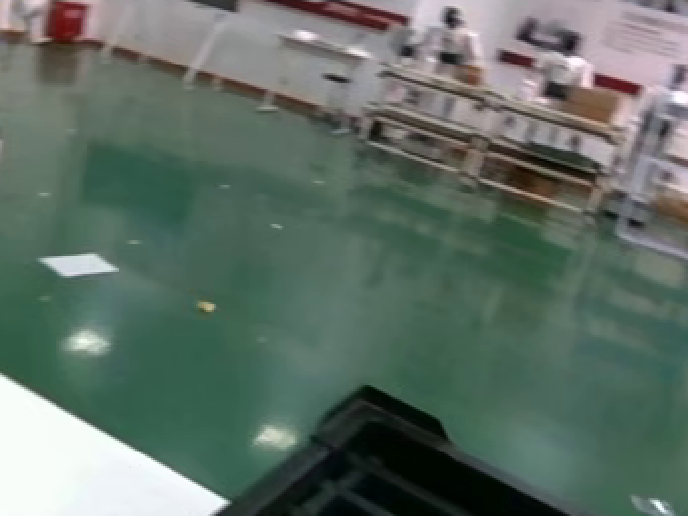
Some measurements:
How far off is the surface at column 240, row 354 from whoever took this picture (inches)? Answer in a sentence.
The surface at column 240, row 354 lies at roughly 103.5 inches from the camera.
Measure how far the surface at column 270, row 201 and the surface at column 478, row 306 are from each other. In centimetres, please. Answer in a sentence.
The estimated distance from the surface at column 478, row 306 to the surface at column 270, row 201 is 146.2 centimetres.
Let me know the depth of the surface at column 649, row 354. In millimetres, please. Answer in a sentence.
The range from the camera to the surface at column 649, row 354 is 3785 millimetres.
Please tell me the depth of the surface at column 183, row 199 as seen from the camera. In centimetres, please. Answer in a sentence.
The depth of the surface at column 183, row 199 is 413.8 centimetres.
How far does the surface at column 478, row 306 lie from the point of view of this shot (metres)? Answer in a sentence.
The z-distance from the camera to the surface at column 478, row 306 is 3.770 metres.
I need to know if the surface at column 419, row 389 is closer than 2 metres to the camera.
no
